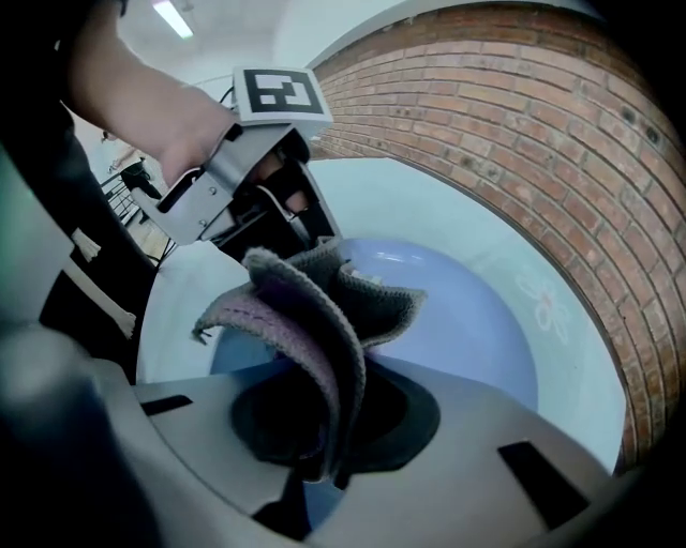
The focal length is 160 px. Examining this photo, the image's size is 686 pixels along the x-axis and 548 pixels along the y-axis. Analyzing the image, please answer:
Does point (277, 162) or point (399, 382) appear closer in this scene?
point (399, 382)

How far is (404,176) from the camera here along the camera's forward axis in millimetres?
434

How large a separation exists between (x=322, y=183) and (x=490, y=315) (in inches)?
15.45

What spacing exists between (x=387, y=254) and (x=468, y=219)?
0.268 metres

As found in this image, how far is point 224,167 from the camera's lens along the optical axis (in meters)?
0.070

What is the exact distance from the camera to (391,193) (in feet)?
1.099

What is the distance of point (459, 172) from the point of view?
44.0 cm

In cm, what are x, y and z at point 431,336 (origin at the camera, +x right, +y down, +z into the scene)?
(8.2, 6.1, 13.1)

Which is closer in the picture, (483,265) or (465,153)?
(483,265)

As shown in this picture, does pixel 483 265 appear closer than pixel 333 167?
Yes

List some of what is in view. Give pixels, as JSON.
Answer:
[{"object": "grey knitted cloth", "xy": [312, 311]}]

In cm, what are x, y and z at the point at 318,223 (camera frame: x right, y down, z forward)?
(-1.7, -3.4, 11.4)

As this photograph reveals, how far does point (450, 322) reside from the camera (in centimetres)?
13.6

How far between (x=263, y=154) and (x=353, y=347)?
11.5cm

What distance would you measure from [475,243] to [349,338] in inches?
11.27

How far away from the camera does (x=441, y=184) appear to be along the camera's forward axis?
41.9cm

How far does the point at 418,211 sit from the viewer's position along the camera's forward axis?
288 mm

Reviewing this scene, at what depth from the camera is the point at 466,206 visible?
332 millimetres
